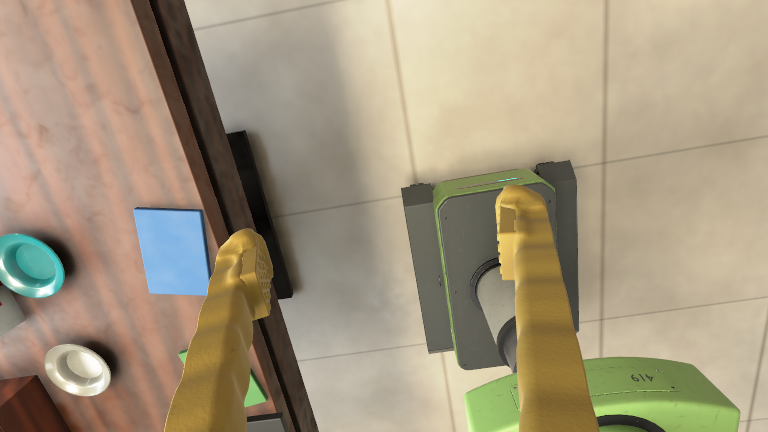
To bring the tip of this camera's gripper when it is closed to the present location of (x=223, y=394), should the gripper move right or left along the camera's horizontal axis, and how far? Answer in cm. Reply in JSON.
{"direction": "left", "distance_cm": 3.3}

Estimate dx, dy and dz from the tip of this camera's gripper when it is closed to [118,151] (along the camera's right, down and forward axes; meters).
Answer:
(-0.339, -0.090, 0.342)

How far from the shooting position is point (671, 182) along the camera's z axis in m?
1.301

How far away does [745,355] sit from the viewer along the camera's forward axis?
1538 millimetres

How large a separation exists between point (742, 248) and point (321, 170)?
1.459 meters

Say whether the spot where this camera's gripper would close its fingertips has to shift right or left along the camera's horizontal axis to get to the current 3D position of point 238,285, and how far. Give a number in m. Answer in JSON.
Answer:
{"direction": "left", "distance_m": 0.047}

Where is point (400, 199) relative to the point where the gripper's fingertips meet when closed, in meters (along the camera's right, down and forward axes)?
(0.056, -0.062, 1.160)

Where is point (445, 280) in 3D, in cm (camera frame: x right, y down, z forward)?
(18.2, 19.1, 118.9)

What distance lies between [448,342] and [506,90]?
2.711 ft

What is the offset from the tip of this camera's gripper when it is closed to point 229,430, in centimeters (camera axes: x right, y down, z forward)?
(-3.0, 3.6, -9.2)

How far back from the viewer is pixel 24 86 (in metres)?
0.488

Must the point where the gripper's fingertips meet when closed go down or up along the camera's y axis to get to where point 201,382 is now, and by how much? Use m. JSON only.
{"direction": "down", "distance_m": 0.030}

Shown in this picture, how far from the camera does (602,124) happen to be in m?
1.239

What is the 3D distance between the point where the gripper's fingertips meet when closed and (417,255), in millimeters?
1077

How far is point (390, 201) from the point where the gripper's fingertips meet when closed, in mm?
1164

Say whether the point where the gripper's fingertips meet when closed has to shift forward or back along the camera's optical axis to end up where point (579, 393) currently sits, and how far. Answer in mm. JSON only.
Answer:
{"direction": "back", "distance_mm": 103}

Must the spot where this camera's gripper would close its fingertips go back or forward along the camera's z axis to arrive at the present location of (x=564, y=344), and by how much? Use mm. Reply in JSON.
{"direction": "back", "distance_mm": 93}

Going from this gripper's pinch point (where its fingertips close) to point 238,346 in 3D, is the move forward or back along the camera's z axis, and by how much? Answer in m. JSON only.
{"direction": "back", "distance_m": 0.069}

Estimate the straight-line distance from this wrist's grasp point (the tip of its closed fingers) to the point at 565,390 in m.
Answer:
0.110

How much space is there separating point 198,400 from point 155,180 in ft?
1.714
